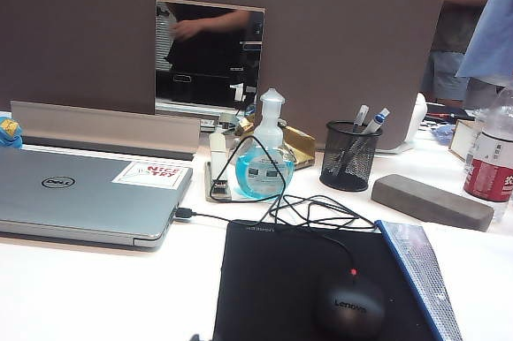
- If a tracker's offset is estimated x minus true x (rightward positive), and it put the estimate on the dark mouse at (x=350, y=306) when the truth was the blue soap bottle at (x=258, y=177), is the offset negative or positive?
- positive
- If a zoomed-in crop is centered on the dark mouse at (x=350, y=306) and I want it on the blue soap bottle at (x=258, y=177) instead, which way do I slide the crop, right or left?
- left
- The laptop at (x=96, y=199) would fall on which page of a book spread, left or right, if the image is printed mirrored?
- right
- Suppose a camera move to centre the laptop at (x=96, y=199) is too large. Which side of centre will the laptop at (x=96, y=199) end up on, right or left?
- right
